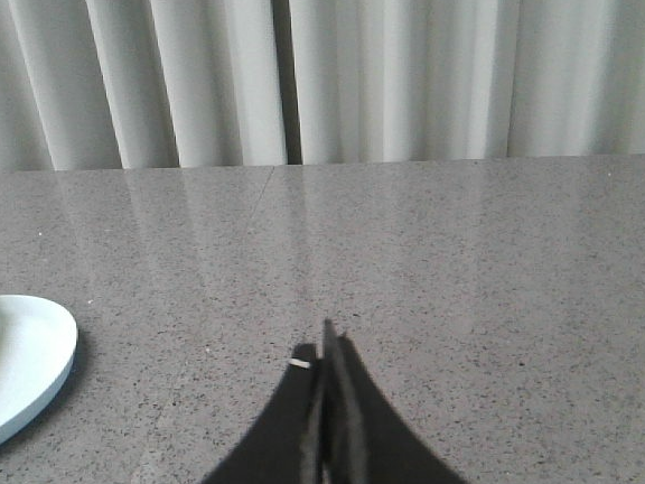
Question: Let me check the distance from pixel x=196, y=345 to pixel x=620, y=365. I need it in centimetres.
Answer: 29.6 centimetres

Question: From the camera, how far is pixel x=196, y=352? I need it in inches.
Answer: 16.1 inches

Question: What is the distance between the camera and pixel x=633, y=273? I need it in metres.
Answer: 0.471 metres

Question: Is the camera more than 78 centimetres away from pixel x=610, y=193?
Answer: No

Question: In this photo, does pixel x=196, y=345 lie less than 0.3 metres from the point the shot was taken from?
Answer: No

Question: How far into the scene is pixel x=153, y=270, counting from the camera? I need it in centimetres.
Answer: 52.3 centimetres

